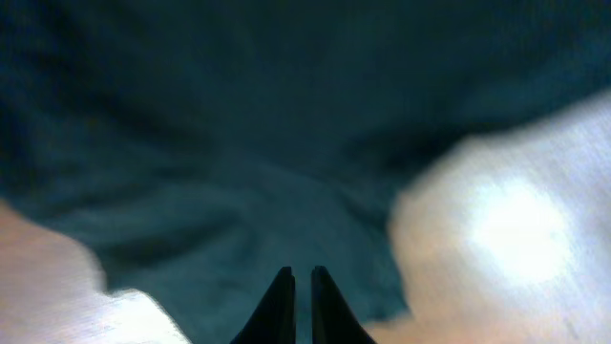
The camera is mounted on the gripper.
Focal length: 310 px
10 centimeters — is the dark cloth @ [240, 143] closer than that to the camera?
No
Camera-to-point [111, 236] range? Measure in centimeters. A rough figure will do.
17 centimeters
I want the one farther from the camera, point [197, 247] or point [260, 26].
Point [197, 247]
